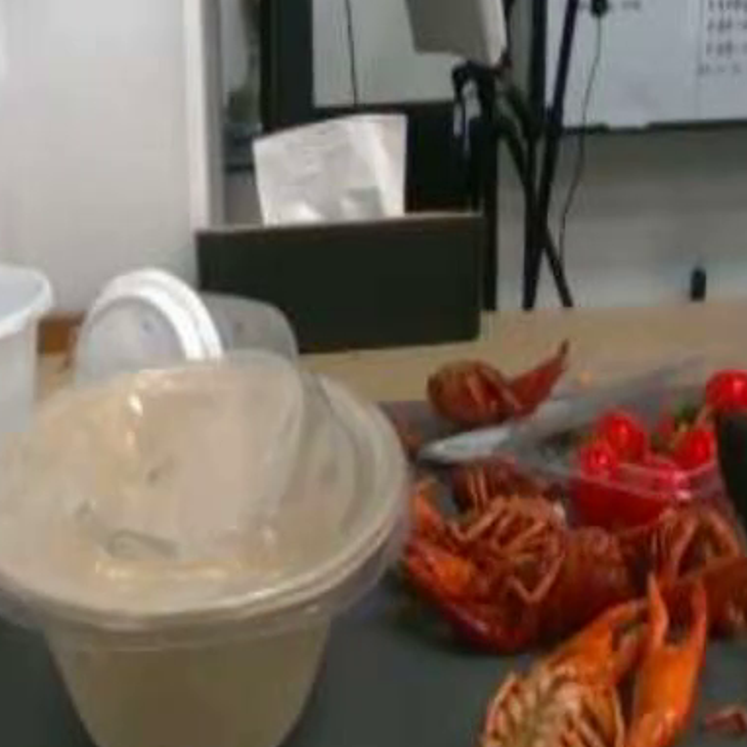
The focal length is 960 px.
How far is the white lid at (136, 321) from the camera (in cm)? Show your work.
True size ≈ 6.8 cm
Edges: (79, 332), (206, 309)
Size in pixels = √((206 - 79)² + (332 - 309)²) = 129 px
Distance from the camera = focal length × true size / size in pixels = 960 × 6.8 / 129 = 50.6 cm
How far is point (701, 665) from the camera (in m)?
0.334
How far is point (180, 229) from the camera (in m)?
0.795
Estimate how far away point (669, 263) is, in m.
2.670
